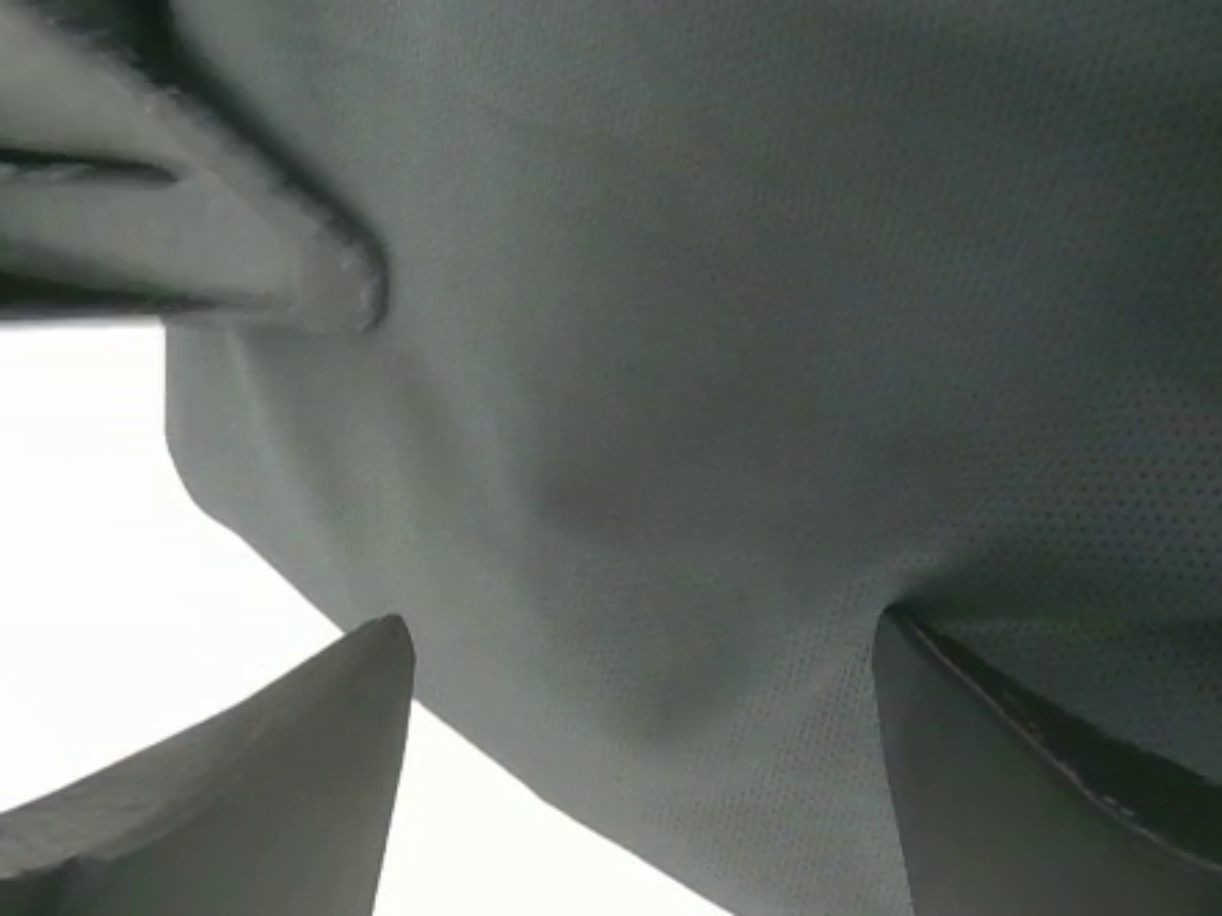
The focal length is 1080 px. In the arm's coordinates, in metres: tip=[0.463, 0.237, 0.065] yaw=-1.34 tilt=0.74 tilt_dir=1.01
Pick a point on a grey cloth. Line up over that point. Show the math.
Grey cloth: at (991, 246)
Where the gripper would land: (732, 568)
Gap right in the image ≈ 0.035 m
Gap up in the image ≈ 0.052 m
Image right, in the arm's axes = (cos(yaw), sin(yaw)) = (cos(-1.34), sin(-1.34)) = (0.229, -0.973)
Image up, in the arm's axes = (-sin(yaw), cos(yaw)) = (0.973, 0.229)
Move = gap right × image right + gap up × image up = 0.035 × (0.229, -0.973) + 0.052 × (0.973, 0.229) = (0.059, -0.022) m
New position = tip + move = (0.463, 0.237) + (0.059, -0.022) = (0.522, 0.215) m
Length of the move = √(0.059² + (-0.022)²) = 0.063 m
Lined up before moving (within 0.02 m)? 0.063 ≥ 0.02, so no
